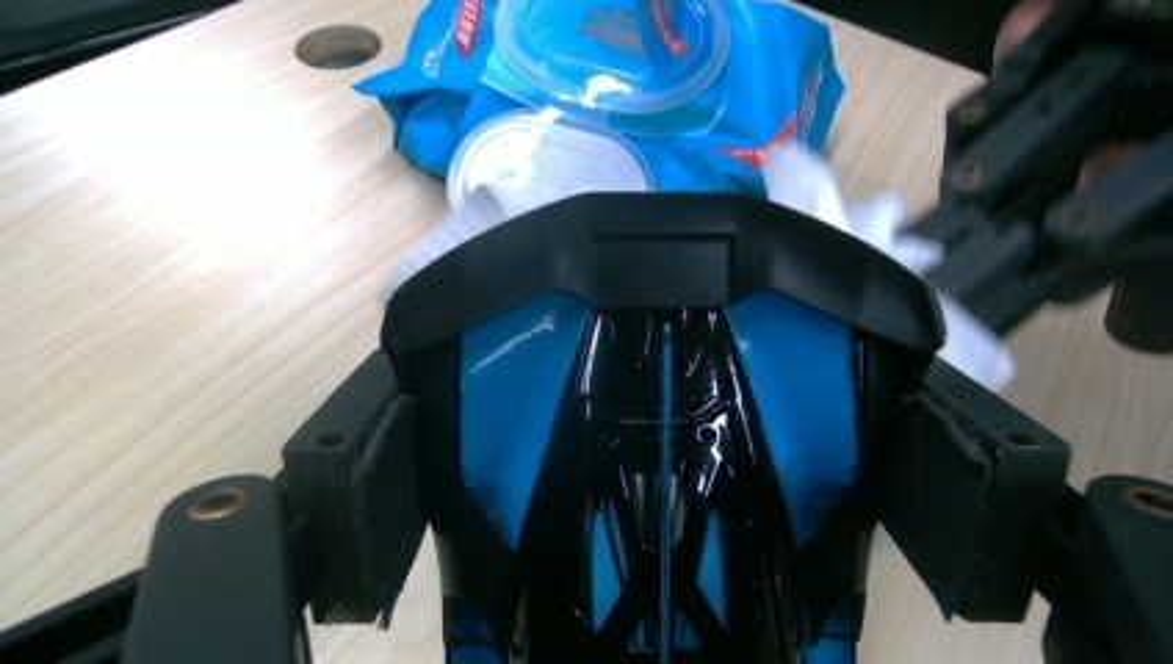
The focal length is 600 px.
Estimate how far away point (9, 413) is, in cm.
21.0
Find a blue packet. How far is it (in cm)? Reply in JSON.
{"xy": [706, 131], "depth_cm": 25.3}
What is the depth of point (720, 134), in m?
0.25
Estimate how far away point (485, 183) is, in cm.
25.1
